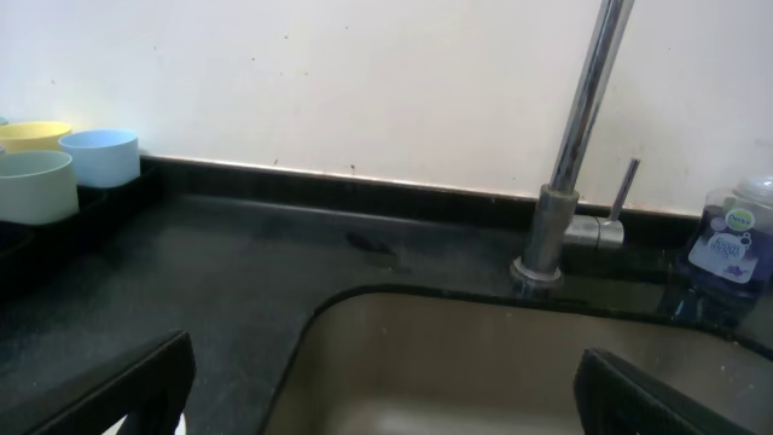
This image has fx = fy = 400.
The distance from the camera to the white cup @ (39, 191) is 35.1 cm.
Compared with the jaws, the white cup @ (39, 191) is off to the left.
